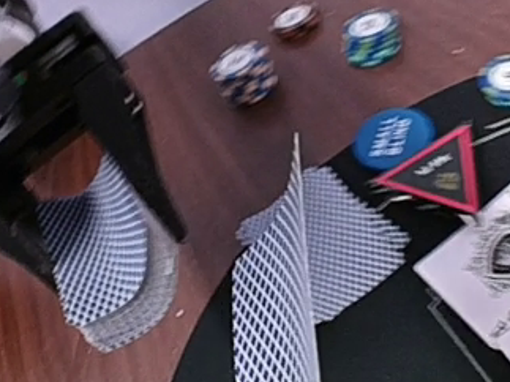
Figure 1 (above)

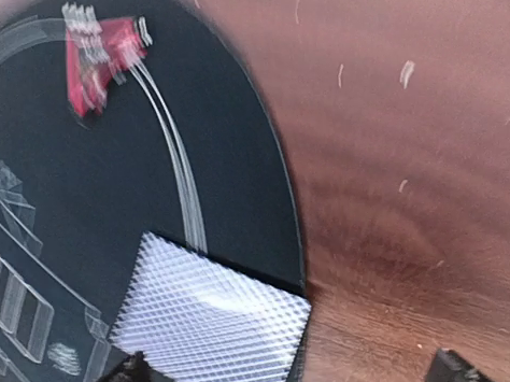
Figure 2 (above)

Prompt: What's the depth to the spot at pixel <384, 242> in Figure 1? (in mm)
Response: It's about 271 mm away.

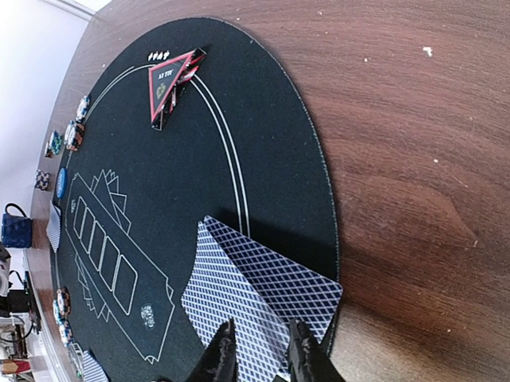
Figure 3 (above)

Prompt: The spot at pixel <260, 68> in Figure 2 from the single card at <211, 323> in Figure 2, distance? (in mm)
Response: Roughly 129 mm in a straight line.

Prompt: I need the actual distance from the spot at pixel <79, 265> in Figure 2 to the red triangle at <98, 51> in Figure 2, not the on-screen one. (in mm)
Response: I'd say 133 mm.

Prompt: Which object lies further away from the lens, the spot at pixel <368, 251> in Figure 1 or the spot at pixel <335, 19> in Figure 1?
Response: Farther: the spot at pixel <335, 19> in Figure 1

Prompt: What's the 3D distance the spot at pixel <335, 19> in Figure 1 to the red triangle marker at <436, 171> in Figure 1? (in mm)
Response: I get 201 mm.

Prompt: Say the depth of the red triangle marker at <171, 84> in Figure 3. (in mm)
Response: It's roughly 184 mm from the lens.

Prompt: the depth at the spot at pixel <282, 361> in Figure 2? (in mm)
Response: Estimated at 150 mm.

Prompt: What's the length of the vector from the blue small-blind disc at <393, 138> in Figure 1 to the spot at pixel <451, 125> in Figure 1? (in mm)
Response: ~35 mm

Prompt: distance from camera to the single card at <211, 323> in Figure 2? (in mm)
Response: Its depth is about 163 mm.

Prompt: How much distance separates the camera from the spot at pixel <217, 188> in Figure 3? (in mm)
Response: 156 mm or so.

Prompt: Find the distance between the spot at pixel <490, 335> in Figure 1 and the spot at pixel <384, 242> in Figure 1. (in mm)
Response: Close to 75 mm.

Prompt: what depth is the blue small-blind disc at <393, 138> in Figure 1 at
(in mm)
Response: I'd say 312 mm.

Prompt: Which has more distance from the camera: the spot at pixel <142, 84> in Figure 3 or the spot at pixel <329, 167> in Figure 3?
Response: The spot at pixel <142, 84> in Figure 3 is the more distant one.

